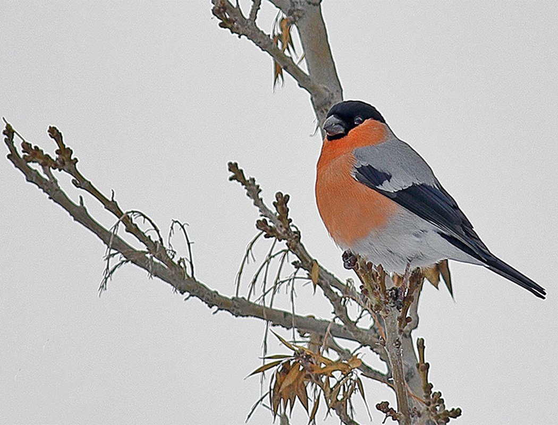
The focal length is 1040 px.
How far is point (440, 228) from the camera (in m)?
0.550
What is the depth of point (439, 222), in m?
0.551
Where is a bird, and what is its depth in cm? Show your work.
Position in the image: (392, 201)
Endpoints: (323, 138), (543, 298)
Size in the image = sqrt((543 - 323)^2 + (298 - 138)^2) = 272 px
Physical size: about 14.7 cm
Depth = focal length * physical size / size in the image = 1040 * 14.7 / 272 = 56.2 cm
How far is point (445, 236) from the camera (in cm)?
54.9
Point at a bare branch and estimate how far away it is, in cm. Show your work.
Position in the image: (159, 252)
Endpoints: (9, 156), (374, 343)
Size in the image = sqrt((374 - 9)^2 + (343 - 156)^2) = 410 px
Physical size: about 20.5 cm
Depth = focal length * physical size / size in the image = 1040 * 20.5 / 410 = 52.0 cm
